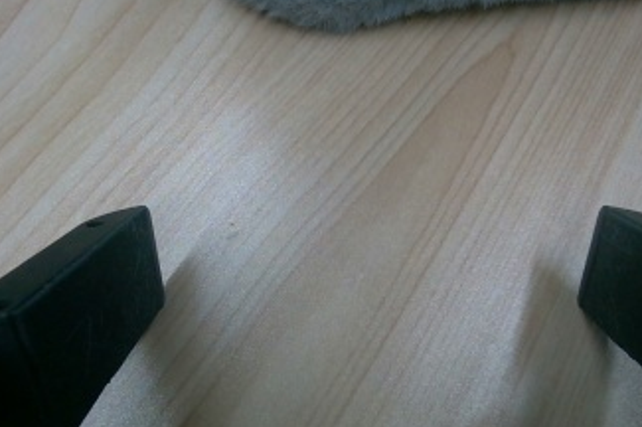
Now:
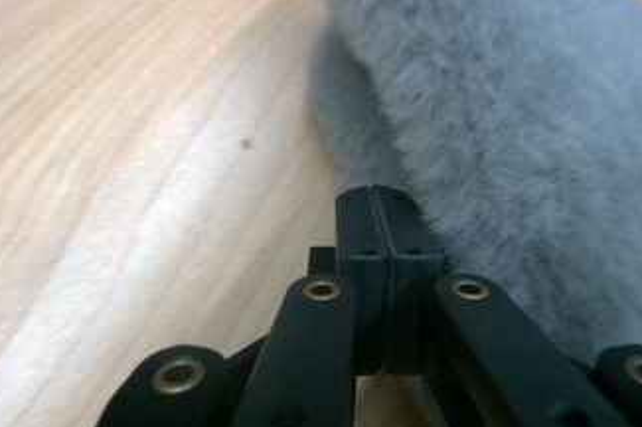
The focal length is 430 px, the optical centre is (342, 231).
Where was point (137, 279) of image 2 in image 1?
[82, 27]
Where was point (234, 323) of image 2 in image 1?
[167, 53]
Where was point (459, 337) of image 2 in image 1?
on the gripper
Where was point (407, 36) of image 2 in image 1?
out of view
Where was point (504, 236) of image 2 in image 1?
out of view
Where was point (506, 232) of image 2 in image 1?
out of view
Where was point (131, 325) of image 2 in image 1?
[75, 59]
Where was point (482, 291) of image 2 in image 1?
out of view
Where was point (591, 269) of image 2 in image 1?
out of view
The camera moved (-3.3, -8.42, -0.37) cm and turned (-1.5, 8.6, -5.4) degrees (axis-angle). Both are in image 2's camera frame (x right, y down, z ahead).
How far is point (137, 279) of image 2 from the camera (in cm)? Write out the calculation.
Match in image 1: (82, 27)
Lens distortion: small
With the camera's turn undone = (82, 27) rotated by (1.5, -8.6, 5.4) degrees = (4, -40)
Parallax in y = -40 − 279 = -319 px
Pixels from centre = -40 − 231 = -271 px
Depth = (focal length × move down − pixels from centre × move ahead) / parallax = (430 × (-8.42) − (-271) × (-0.37)) / (-319) = (-3620.6 − 100.27) / (-319) = -3720.87 / (-319) = 11.7 cm
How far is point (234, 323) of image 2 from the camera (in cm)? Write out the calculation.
Match in image 1: (167, 53)
Lens distortion: small
With the camera's turn undone = (167, 53) rotated by (1.5, -8.6, 5.4) degrees = (104, 5)
Parallax in y = 5 − 323 = -318 px
Pixels from centre = 5 − 231 = -226 px
Depth = (focal length × move down − pixels from centre × move ahead) / parallax = (430 × (-8.42) − (-226) × (-0.37)) / (-318) = (-3620.6 − 83.62) / (-318) = -3704.22 / (-318) = 11.6 cm
